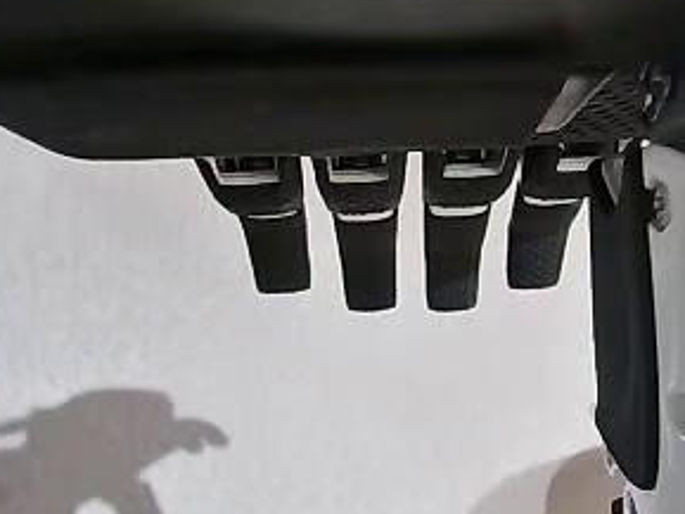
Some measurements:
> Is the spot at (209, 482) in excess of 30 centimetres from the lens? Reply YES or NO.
YES
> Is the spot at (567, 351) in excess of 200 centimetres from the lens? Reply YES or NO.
NO
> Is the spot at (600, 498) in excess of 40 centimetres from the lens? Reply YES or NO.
YES
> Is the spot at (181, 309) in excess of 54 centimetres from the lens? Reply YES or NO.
YES
